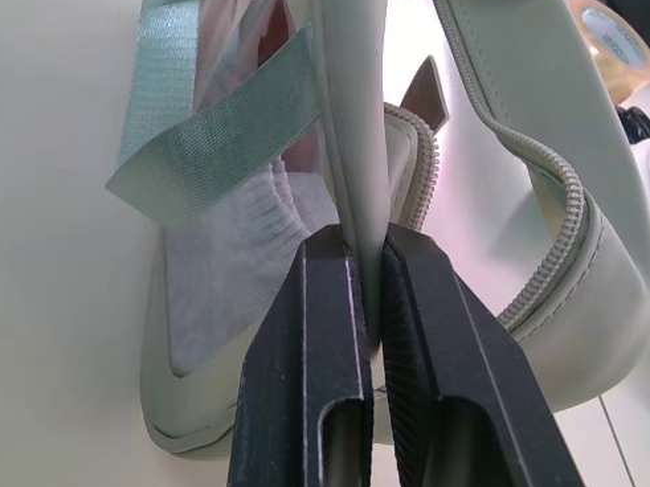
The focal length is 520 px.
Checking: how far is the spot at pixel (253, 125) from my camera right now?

Approx. 4.0 in

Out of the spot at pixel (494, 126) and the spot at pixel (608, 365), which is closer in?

The spot at pixel (608, 365)

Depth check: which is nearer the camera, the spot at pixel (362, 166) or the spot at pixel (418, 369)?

The spot at pixel (418, 369)

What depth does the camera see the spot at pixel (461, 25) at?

Approx. 5.4 in

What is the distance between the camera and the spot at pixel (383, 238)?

Approx. 3.3 in

